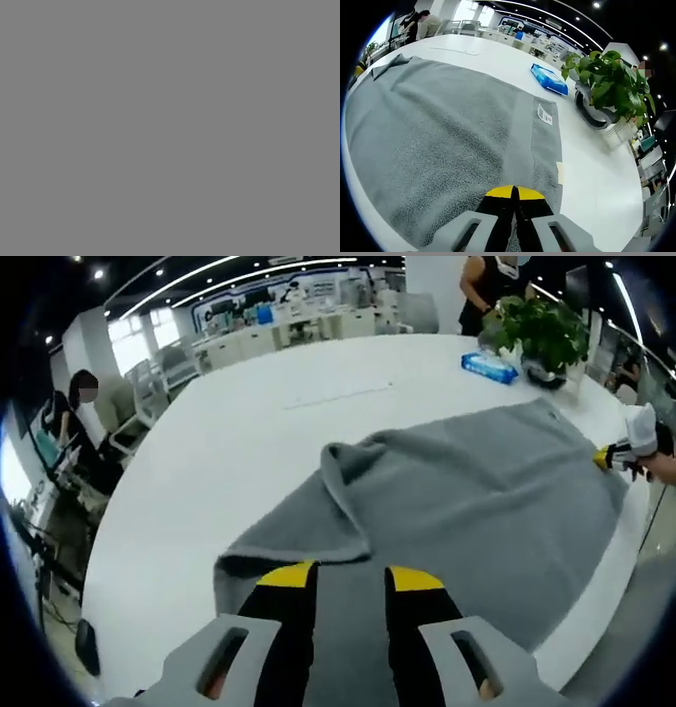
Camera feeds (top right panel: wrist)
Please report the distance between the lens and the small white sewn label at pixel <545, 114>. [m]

0.220 m

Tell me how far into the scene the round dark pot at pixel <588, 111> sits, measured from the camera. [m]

0.315 m

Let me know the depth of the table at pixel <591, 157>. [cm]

20.5 cm

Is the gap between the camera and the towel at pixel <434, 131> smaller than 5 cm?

No

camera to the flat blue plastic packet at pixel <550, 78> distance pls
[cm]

32.1 cm

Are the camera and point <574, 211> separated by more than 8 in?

No

